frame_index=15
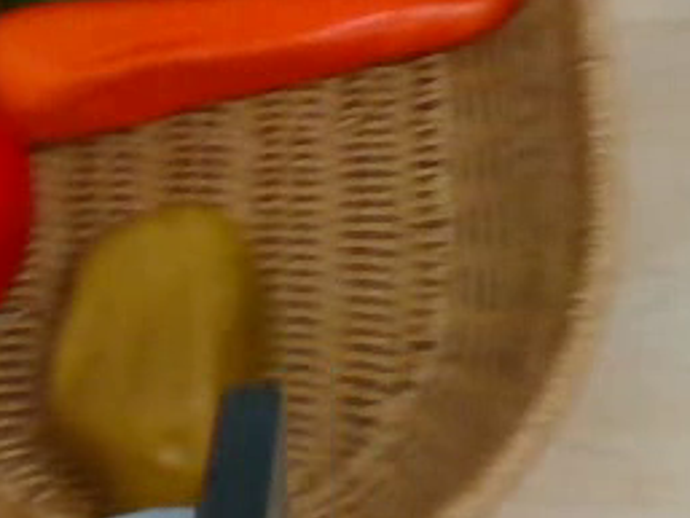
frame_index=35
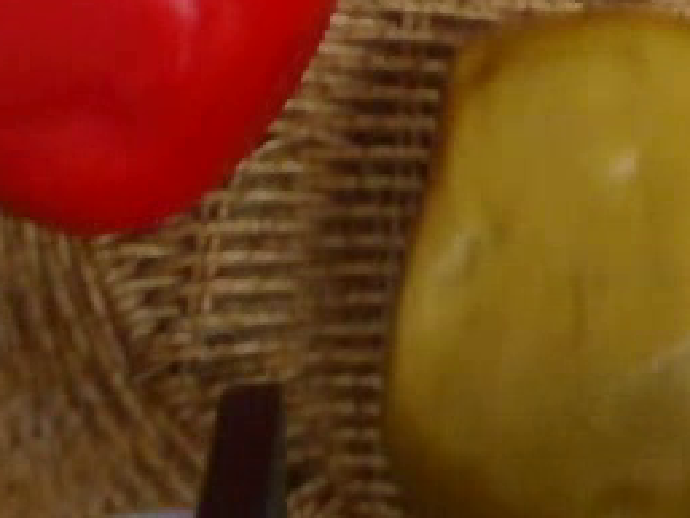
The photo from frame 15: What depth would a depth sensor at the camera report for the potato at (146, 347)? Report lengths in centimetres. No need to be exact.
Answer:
That's 45 cm.
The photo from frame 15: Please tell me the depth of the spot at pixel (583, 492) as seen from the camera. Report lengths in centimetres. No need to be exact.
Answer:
It's roughly 48 cm from the lens.
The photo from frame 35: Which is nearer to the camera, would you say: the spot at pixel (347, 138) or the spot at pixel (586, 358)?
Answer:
the spot at pixel (586, 358)
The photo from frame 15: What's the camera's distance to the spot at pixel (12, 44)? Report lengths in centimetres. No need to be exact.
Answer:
The depth is 50 cm.
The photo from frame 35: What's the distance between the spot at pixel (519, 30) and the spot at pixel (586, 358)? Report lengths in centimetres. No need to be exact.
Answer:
Close to 5 cm.
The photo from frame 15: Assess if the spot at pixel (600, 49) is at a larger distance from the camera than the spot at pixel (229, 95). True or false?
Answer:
False.
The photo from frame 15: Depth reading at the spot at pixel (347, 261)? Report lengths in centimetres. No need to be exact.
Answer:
It's roughly 51 cm from the lens.
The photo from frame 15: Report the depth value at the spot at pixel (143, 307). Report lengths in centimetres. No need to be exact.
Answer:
Somewhere near 45 cm.
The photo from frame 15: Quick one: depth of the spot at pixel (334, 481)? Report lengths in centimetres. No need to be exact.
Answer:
The depth is 48 cm.
